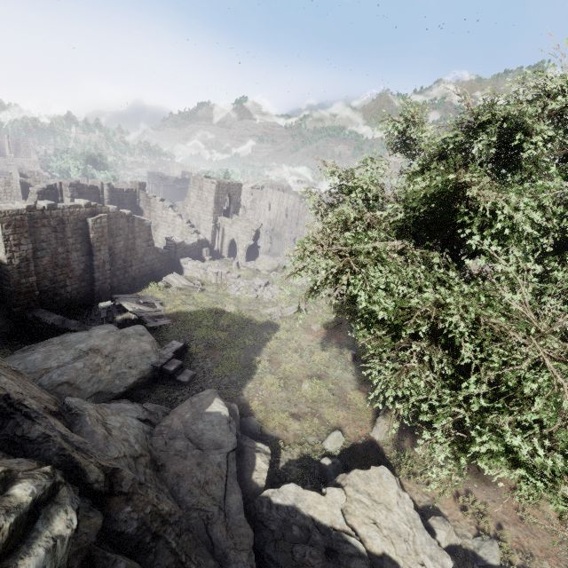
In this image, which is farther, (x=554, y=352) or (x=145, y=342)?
(x=145, y=342)

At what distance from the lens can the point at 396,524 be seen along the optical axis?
7.70 meters

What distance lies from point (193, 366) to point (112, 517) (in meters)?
10.7

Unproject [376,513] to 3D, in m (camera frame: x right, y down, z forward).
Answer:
(2.56, 6.32, 7.83)

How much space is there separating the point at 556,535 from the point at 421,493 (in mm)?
4297

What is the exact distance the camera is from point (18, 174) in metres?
40.5

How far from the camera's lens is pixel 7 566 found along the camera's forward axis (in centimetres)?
332

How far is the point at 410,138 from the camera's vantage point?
984 centimetres

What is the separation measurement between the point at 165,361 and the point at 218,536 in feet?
30.6

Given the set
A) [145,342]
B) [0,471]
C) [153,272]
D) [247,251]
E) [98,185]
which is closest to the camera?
[0,471]

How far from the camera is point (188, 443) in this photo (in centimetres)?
953

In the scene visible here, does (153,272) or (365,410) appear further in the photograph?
(153,272)

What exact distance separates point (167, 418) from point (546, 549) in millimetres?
13372

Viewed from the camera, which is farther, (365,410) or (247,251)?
(247,251)

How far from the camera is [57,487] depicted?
434 cm

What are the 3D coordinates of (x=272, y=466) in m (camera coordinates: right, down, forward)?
(-0.46, 6.97, 10.86)

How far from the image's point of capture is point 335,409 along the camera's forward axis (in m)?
13.9

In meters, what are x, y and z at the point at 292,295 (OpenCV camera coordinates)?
(0.83, 1.17, 27.80)

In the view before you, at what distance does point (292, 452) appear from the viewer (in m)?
11.5

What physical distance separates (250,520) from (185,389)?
7617mm

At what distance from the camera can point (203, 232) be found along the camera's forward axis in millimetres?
38938

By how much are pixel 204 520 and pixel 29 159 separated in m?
99.8

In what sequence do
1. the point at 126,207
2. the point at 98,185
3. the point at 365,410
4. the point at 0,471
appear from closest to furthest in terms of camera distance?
the point at 0,471, the point at 365,410, the point at 98,185, the point at 126,207
